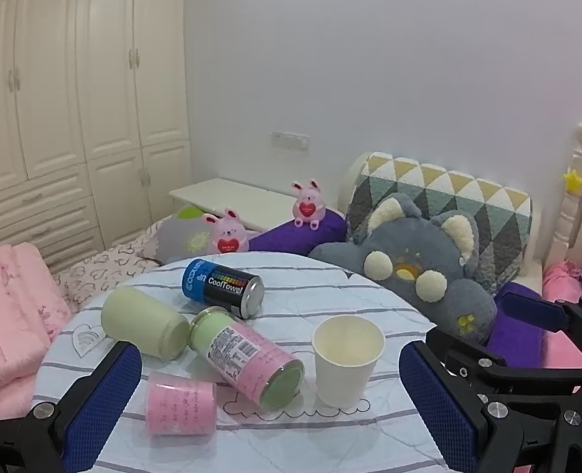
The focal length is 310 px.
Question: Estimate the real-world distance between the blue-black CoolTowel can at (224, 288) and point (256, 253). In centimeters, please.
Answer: Close to 18.8 cm.

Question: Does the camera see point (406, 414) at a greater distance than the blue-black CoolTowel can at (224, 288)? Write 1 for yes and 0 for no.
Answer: 0

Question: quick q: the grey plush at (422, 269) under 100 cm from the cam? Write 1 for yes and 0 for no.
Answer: 1

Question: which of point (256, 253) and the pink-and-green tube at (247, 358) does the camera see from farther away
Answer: Point (256, 253) is further away.

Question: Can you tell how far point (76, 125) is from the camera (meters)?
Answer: Its depth is about 1.409 m.

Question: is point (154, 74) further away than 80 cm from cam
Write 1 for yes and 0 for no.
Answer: 1

